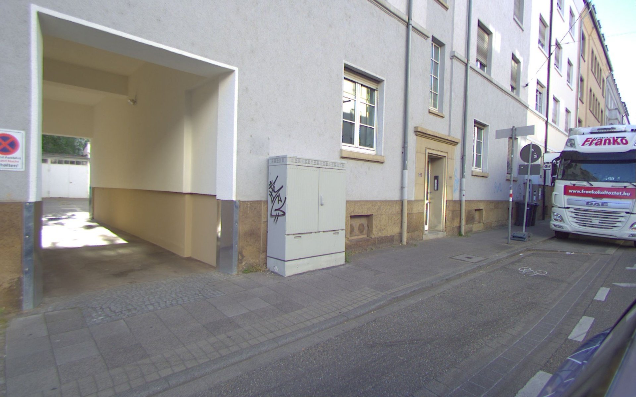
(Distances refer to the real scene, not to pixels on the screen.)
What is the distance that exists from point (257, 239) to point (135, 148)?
17.0 ft

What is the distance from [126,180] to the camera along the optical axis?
9.09 metres

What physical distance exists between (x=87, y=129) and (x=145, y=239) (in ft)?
23.2

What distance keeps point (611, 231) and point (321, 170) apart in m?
9.88

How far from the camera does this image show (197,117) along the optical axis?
6061 millimetres

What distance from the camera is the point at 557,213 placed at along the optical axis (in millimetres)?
11008

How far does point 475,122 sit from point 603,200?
4305mm

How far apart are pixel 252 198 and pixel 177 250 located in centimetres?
240

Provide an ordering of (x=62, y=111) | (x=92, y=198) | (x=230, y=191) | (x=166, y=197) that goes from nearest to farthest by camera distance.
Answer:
(x=230, y=191), (x=166, y=197), (x=62, y=111), (x=92, y=198)

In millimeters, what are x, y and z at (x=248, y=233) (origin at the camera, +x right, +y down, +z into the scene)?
(-1037, 593, 5248)

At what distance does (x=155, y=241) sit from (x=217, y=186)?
3.26 metres

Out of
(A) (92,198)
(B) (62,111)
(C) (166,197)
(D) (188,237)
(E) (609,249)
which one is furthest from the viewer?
(A) (92,198)

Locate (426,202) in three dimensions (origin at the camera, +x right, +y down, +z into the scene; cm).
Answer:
(315, 21, 919)

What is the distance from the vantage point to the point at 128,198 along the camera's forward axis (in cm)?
921

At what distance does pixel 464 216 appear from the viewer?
35.2 feet

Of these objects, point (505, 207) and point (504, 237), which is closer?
point (504, 237)

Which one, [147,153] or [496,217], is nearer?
[147,153]

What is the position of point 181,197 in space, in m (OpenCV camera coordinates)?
(-2.62, 0.05, 6.49)

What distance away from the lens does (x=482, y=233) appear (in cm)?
1086

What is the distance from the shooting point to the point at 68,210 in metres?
15.5

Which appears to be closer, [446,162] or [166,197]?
[166,197]

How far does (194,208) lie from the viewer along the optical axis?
6340 mm

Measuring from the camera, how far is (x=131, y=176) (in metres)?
8.76
